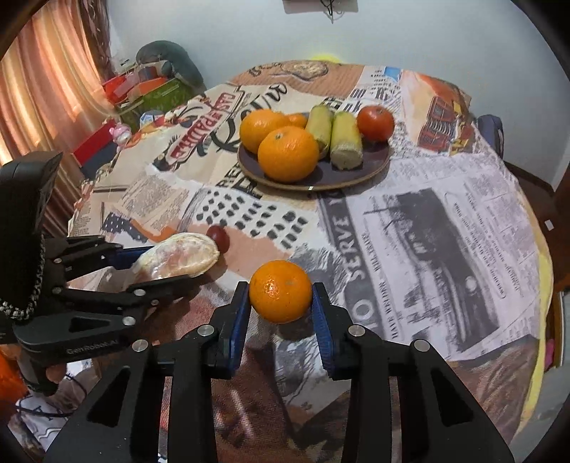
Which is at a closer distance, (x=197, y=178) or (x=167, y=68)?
(x=197, y=178)

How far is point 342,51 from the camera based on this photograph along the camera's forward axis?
0.89m

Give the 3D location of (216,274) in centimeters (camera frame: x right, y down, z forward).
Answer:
(-5.2, 3.2, 17.8)

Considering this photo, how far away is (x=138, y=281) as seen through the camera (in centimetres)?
15.0

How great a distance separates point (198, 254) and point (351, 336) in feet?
0.42

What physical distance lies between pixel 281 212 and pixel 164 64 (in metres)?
1.61

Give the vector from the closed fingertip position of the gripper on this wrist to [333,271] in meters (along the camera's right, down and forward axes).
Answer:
(0.042, -0.008, 0.038)

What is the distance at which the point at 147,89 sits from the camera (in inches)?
39.90

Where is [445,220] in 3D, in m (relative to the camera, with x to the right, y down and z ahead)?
(0.171, -0.016, 0.178)

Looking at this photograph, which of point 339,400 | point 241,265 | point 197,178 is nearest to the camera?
point 339,400

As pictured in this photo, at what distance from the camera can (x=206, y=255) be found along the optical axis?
164mm

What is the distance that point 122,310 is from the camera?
0.336ft

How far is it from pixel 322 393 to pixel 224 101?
54.5cm

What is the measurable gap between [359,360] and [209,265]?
13.0cm

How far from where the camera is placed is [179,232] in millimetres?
217

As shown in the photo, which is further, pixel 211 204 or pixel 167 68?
pixel 167 68

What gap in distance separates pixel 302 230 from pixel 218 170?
0.16 metres

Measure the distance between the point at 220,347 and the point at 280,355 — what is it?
0.231ft

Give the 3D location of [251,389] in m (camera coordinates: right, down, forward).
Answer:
(-0.016, 0.093, 0.109)

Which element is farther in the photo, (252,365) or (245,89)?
(245,89)

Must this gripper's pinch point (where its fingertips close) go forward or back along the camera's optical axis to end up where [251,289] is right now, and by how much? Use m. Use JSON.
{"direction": "back", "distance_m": 0.019}

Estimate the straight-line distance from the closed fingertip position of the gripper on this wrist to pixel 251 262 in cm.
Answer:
5.7

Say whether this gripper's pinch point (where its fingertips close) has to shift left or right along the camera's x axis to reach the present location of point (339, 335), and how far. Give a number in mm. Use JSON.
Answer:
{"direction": "right", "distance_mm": 22}

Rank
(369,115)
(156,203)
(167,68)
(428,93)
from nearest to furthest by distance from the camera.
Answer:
1. (369,115)
2. (156,203)
3. (428,93)
4. (167,68)

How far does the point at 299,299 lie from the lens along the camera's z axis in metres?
0.10

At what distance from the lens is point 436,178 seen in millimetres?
210

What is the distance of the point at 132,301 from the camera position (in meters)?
0.11
